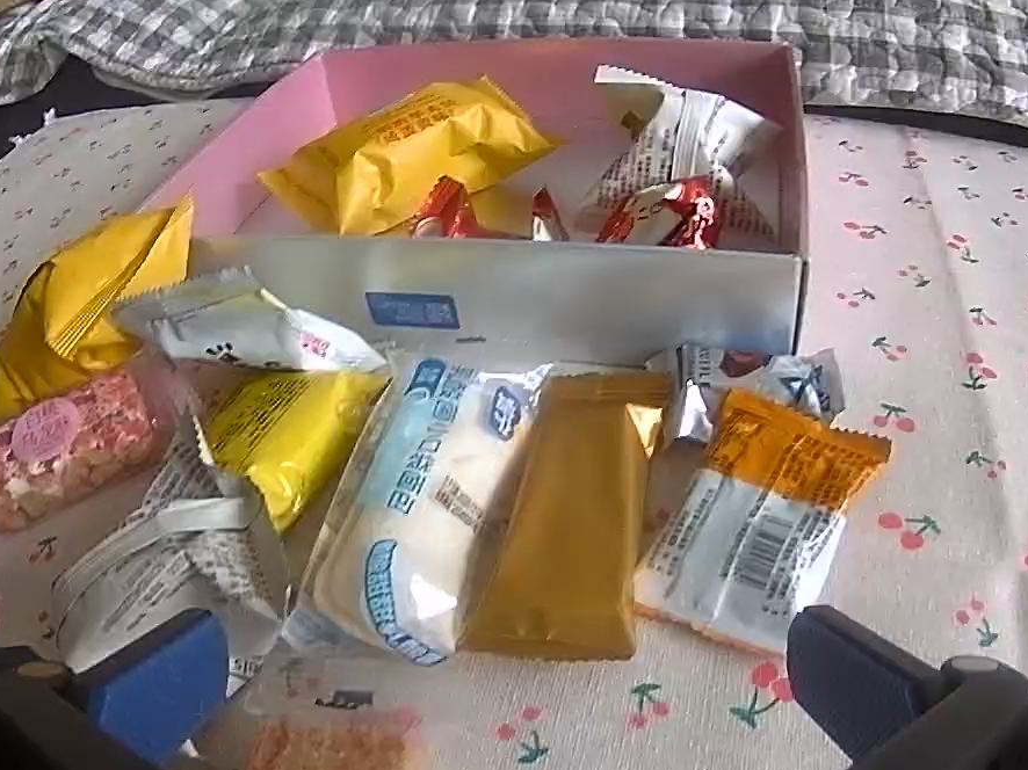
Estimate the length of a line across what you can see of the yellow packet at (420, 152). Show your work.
Physical size ≈ 10.4 cm
Endpoints: (294, 211), (520, 107)
Size in pixels = sqrt((520 - 294)^2 + (211 - 107)^2) = 249 px
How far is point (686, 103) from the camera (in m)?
0.30
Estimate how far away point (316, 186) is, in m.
0.34
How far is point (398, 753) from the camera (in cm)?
16.8
